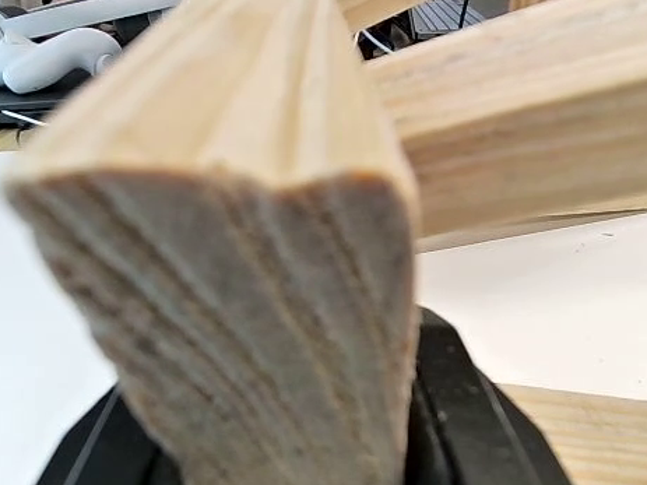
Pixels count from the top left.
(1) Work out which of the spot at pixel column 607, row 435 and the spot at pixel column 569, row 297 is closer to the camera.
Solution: The spot at pixel column 607, row 435 is nearer.
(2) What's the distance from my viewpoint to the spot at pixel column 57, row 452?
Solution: Somewhere near 6 cm.
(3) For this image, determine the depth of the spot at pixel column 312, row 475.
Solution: Close to 6 cm.
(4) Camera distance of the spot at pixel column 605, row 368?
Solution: 19 cm, roughly.
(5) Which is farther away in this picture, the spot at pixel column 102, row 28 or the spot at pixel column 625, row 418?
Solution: That's the spot at pixel column 102, row 28.
